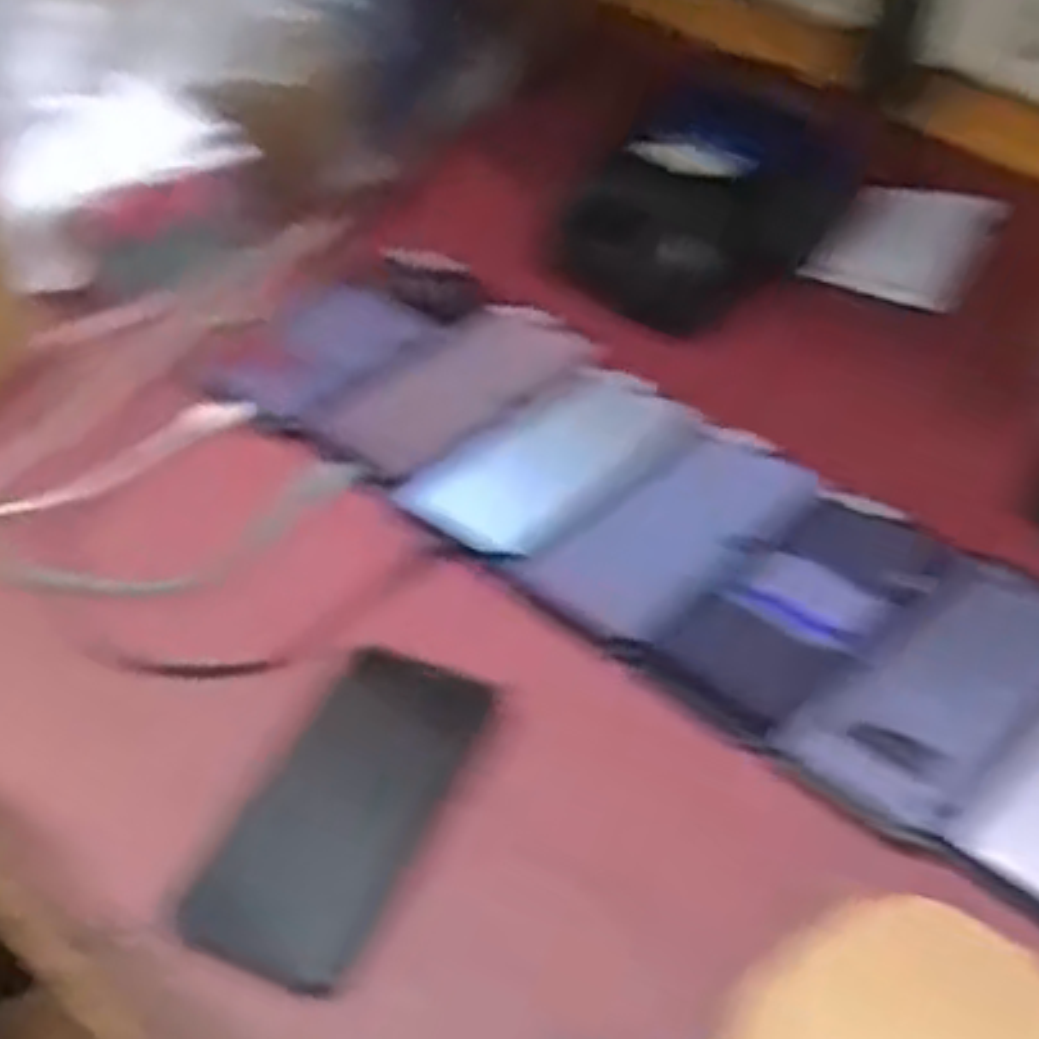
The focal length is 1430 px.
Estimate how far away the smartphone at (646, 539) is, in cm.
68.9
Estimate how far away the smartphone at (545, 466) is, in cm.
72.5
